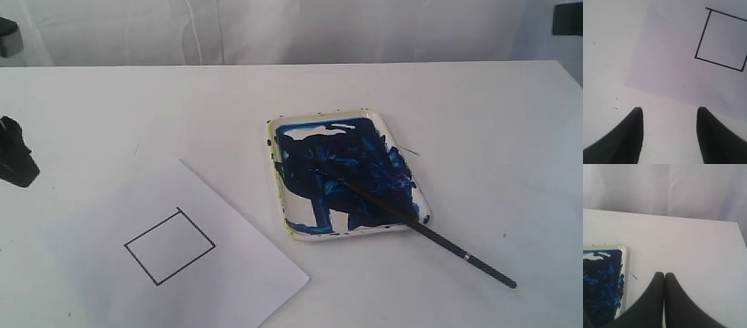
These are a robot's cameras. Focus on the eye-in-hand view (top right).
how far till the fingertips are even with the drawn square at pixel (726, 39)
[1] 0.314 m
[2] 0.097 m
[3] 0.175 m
[3] 0.175 m
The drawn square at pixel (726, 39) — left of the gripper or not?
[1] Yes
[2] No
[2] No
